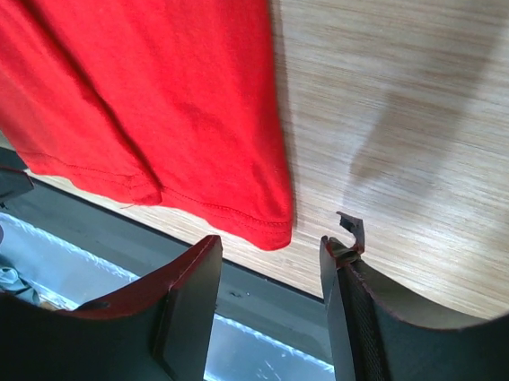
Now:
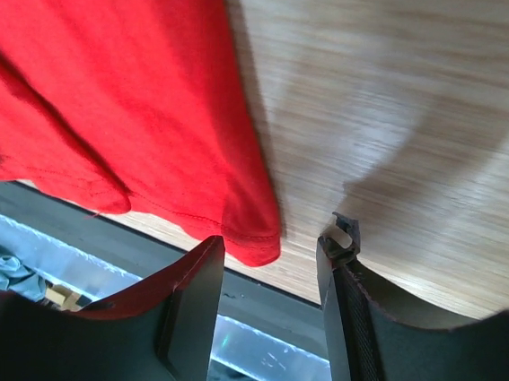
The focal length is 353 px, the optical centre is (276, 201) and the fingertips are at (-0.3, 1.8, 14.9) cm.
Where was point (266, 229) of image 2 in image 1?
[282, 216]
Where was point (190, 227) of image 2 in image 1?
[214, 217]
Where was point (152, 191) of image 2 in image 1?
[184, 184]
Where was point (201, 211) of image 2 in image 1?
[226, 201]
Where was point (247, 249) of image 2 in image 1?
[264, 234]
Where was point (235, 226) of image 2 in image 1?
[255, 213]
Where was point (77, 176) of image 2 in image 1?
[117, 172]
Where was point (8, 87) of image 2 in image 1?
[81, 92]
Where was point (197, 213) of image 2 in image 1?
[222, 203]
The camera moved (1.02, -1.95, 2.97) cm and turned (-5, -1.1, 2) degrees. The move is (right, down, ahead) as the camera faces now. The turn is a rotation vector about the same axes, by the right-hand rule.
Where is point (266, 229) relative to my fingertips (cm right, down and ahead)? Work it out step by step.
In image 1: (282, 216)
Lens distortion: small
Without the rotation = (282, 216) rotated by (5, 1.1, -2) degrees = (289, 185)
Parallax in y = 185 - 229 = -44 px
Pixels from centre = 185 - 201 = -16 px
Depth = (focal length * move down - pixels from centre * move ahead) / parallax = (353 * (-1.95) - (-16) * 2.97) / (-44) = (-688.35 - (-47.52)) / (-44) = -640.83 / (-44) = 14.6 cm
Right of the camera = (x - centre x) * depth / focal length = (266 - 276) * 14.6 / 353 = -0.4 cm
Down from the camera = (y - centre y) * depth / focal length = (229 - 201) * 14.6 / 353 = 1.2 cm
From the fingertips = (right, down, depth) - fingertips = (-0.4, 1.2, 14.6) - (-0.3, 1.8, 14.9) = (-0.1, -0.6, -0.3) cm
Between the fingers? yes
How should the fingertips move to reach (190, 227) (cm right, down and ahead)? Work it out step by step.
In image 1: (214, 217)
Lens distortion: small
Without the rotation = (214, 217) rotated by (5, 1.1, -2) degrees = (221, 188)
Parallax in y = 188 - 227 = -39 px
Pixels from centre = 188 - 201 = -13 px
Depth = (focal length * move down - pixels from centre * move ahead) / parallax = (353 * (-1.95) - (-13) * 2.97) / (-39) = (-688.35 - (-38.61)) / (-39) = -649.74 / (-39) = 16.7 cm
Right of the camera = (x - centre x) * depth / focal length = (190 - 276) * 16.7 / 353 = -4.1 cm
Down from the camera = (y - centre y) * depth / focal length = (227 - 201) * 16.7 / 353 = 1.2 cm
From the fingertips = (right, down, depth) - fingertips = (-4.1, 1.2, 16.7) - (-0.3, 1.8, 14.9) = (-3.8, -0.6, 1.8) cm
Between the fingers? maybe
